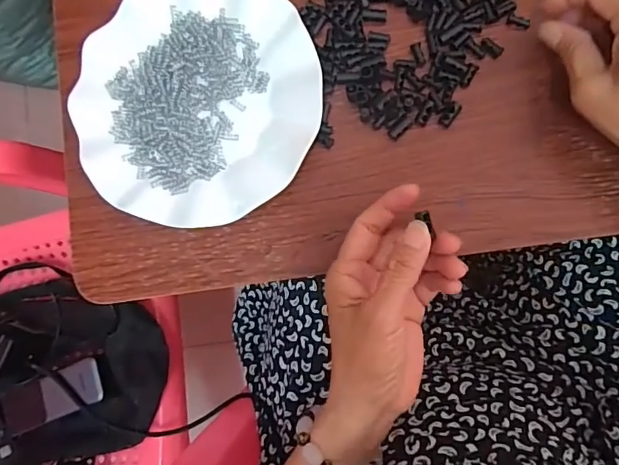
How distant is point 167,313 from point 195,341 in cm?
35.8

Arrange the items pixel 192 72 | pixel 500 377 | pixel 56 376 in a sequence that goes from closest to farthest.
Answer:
pixel 192 72 < pixel 500 377 < pixel 56 376

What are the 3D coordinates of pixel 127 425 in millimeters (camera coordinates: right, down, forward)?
(-207, 220, 586)

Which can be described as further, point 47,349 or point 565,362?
point 47,349

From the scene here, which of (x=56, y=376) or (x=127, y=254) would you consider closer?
(x=127, y=254)

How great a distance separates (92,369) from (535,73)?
1.816ft

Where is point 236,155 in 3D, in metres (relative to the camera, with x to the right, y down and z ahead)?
(-0.055, -0.059, 0.372)

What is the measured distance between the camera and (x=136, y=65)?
1.243 ft

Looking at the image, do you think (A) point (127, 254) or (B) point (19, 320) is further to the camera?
(B) point (19, 320)

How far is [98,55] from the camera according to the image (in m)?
0.376

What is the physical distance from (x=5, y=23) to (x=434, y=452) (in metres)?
0.971

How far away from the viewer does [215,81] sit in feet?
1.223

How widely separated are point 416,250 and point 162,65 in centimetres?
24.0

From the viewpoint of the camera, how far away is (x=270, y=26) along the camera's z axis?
0.358 metres

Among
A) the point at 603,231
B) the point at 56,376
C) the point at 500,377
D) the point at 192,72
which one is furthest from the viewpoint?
the point at 56,376

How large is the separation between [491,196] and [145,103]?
0.884 ft

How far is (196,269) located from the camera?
382 millimetres

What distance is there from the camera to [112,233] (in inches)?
15.44

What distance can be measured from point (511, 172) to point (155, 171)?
0.866 ft

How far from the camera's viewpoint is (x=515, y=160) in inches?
13.55

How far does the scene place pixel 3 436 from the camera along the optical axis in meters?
0.608

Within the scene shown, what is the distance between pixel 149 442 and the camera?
0.599 metres

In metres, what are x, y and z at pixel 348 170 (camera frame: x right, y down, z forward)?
(0.030, -0.047, 0.364)
